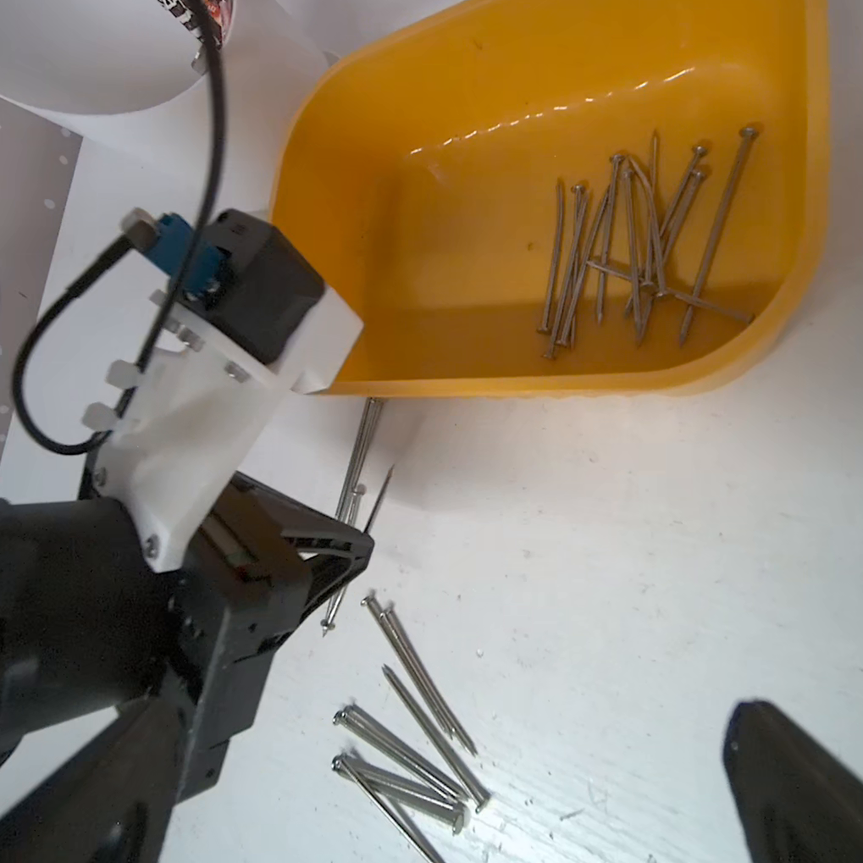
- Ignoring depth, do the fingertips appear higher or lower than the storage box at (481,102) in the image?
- Lower
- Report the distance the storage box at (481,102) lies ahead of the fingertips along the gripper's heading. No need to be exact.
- 27 centimetres
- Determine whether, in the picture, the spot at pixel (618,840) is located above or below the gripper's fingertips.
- Below
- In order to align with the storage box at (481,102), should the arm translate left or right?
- Right
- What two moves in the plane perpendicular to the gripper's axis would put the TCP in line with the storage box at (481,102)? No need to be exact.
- Right: 1 centimetre, then up: 9 centimetres
